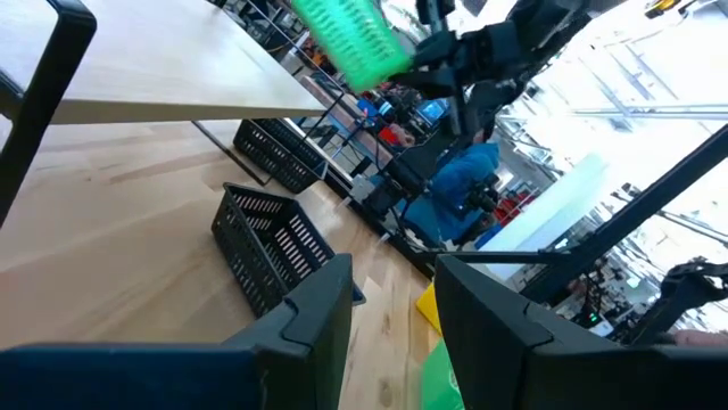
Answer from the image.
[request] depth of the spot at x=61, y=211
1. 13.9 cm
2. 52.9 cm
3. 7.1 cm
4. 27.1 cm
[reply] 4.
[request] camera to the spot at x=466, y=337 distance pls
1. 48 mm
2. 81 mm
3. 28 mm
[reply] 2.
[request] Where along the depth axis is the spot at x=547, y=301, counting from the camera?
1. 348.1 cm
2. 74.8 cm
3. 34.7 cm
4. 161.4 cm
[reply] 2.
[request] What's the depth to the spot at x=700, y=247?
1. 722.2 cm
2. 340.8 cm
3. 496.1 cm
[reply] 2.
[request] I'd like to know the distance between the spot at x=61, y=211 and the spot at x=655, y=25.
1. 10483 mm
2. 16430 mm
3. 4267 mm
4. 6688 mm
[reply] 3.
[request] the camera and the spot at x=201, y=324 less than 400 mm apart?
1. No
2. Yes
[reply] 2.
